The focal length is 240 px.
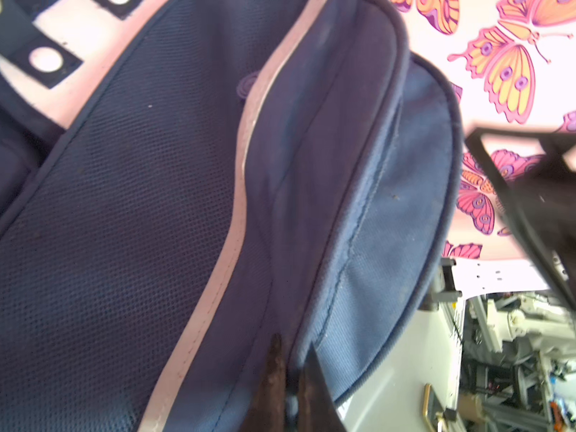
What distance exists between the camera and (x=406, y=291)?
9.7 cm

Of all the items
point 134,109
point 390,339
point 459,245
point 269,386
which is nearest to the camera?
point 269,386

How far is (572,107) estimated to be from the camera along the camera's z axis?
1.467 ft

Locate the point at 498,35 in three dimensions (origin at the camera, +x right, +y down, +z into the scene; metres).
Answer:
(0.410, -0.328, 0.459)

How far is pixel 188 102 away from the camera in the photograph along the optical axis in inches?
5.06

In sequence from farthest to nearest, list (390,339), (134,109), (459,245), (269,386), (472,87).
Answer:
(459,245) → (472,87) → (134,109) → (390,339) → (269,386)

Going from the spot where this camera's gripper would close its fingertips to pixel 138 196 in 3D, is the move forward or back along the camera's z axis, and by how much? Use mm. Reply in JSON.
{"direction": "forward", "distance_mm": 20}

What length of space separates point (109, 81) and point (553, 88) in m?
0.700

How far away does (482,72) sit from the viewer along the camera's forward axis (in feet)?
1.624

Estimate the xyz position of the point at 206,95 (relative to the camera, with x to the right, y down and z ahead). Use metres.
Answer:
(-0.044, -0.061, 0.131)

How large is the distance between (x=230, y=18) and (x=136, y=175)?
0.316 ft

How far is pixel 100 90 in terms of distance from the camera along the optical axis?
11.9 centimetres

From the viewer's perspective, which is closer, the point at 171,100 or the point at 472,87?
the point at 171,100

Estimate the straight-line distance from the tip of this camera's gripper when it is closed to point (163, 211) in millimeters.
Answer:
82

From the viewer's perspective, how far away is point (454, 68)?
51.7 cm

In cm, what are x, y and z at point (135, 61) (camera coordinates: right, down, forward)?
(-8.0, -7.6, 12.6)

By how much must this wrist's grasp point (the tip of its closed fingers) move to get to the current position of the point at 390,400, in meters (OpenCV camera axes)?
(0.201, 0.292, 0.387)

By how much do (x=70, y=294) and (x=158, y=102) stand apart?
9.2 centimetres

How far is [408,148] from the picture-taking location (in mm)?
83

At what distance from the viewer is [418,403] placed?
1.826ft

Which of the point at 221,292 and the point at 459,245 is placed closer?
the point at 221,292

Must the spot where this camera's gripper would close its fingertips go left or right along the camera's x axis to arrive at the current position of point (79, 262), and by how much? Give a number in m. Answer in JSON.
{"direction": "left", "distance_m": 0.091}

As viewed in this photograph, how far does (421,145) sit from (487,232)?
0.724m

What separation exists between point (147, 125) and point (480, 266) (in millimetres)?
491

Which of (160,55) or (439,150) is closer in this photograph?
(439,150)

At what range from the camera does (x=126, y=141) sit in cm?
11.7
